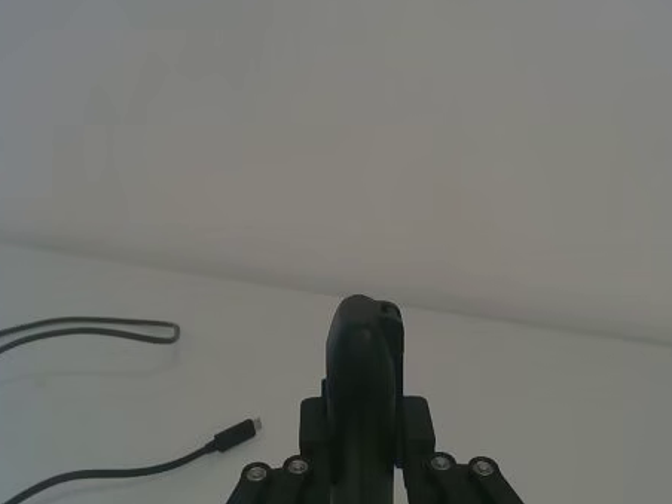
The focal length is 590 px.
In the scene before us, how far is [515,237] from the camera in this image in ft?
1.986

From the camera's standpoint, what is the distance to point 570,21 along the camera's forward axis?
517 millimetres

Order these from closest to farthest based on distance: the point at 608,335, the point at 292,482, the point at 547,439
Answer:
1. the point at 292,482
2. the point at 547,439
3. the point at 608,335

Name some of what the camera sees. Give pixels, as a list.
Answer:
- data cable [24, 333]

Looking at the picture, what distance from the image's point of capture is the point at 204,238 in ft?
2.415

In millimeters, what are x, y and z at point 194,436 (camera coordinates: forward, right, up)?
(448, -111, -144)

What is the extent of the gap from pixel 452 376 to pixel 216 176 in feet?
1.189

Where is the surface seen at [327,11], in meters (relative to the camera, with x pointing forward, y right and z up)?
(0.582, -0.008, 0.233)

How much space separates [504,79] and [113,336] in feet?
1.471

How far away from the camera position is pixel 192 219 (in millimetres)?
731

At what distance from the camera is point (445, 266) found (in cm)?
64.2

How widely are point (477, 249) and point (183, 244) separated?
14.48 inches

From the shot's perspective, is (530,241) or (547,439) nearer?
(547,439)

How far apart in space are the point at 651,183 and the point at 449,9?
0.812 ft

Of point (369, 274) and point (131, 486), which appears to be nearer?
point (131, 486)

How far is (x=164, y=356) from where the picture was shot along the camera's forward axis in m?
0.544

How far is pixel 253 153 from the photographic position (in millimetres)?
669

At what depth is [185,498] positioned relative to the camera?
15.47 inches
